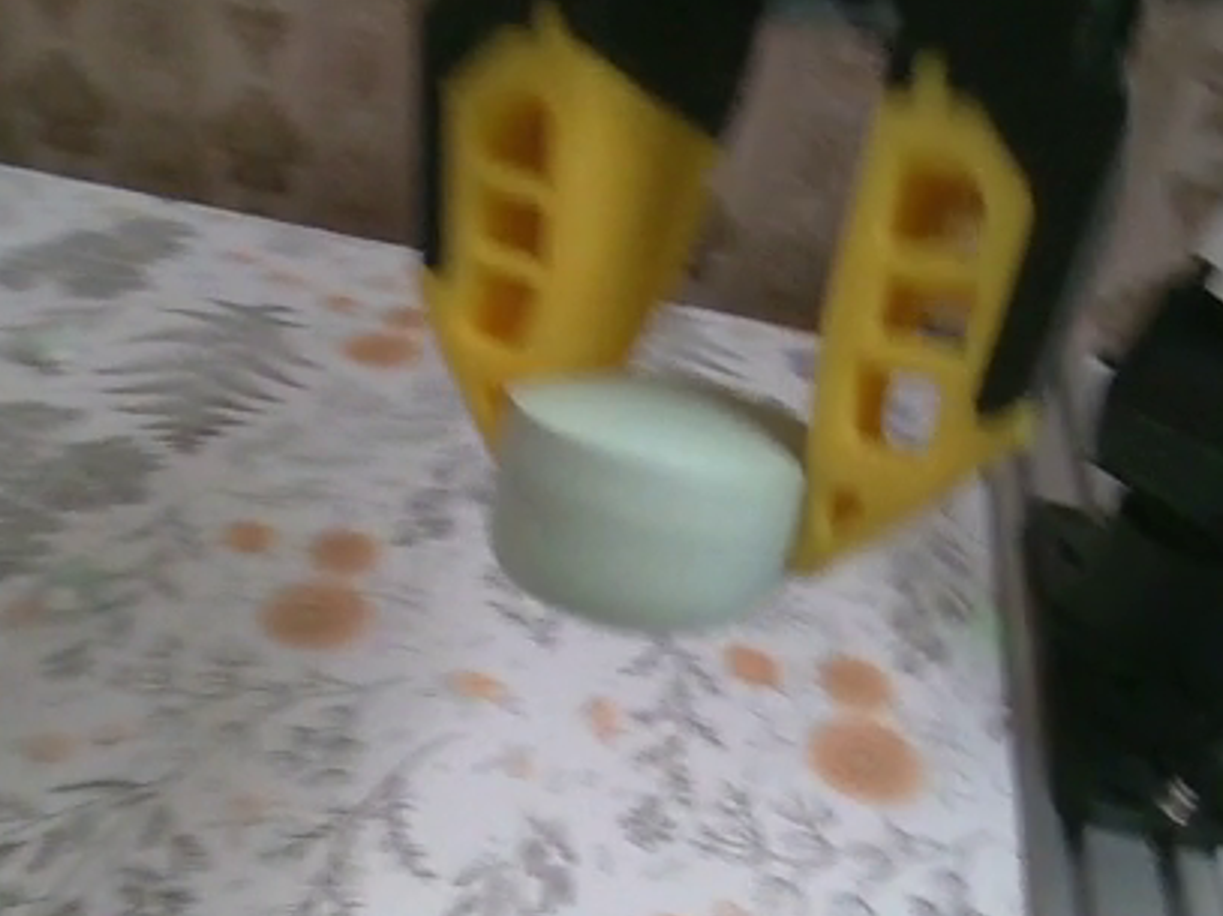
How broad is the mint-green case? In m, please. ~0.039 m.
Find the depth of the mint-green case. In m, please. ~0.140 m.
